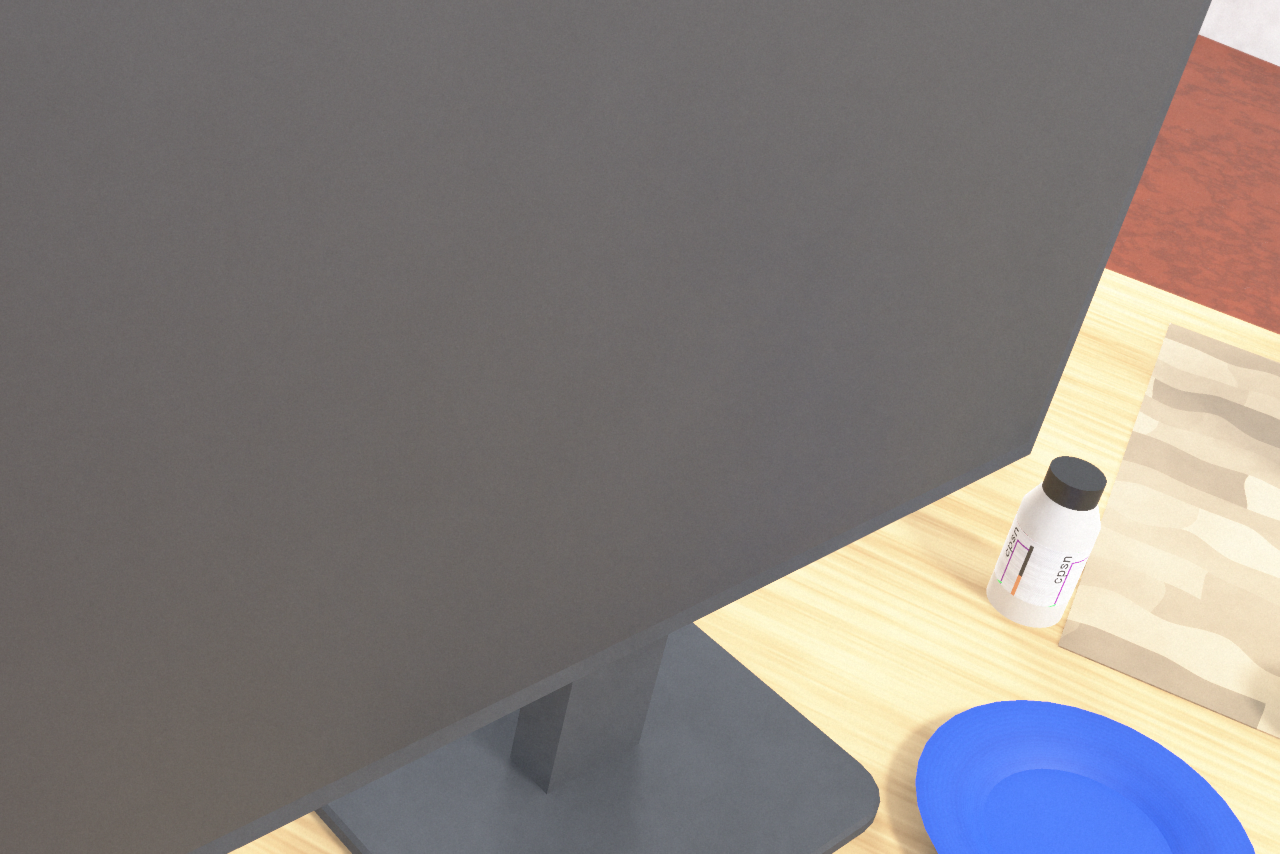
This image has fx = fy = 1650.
Q1. How far is the bottle seen at (1048, 544) from me, looking through this camera?
A1. The camera is 85.6 cm from the bottle seen at (1048, 544).

Q2. Find the distance between the bottle seen at (1048, 544) and the surface at (239, 647).
A2. That's roughly 48.9 cm.

Q3. Tell me how far it is between the surface at (1186, 542) and the surface at (285, 569).
A3. I'd say 65.0 cm.

